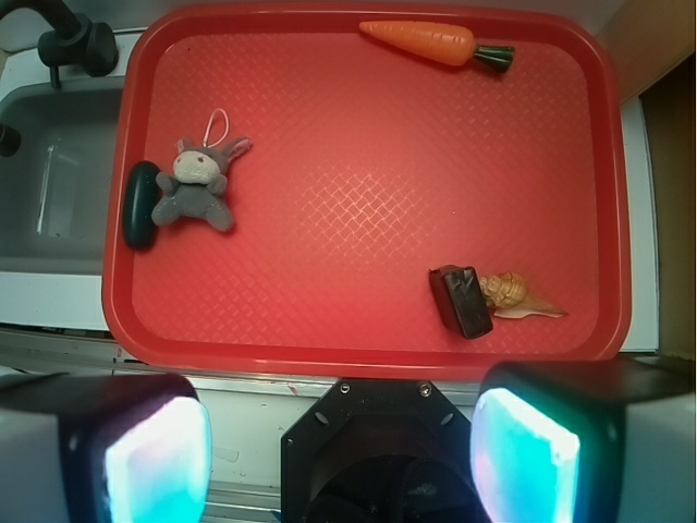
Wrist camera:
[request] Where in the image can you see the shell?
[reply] (x=511, y=293)
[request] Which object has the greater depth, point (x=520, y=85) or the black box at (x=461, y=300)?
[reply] Point (x=520, y=85).
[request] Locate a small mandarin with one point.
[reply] No small mandarin in view.
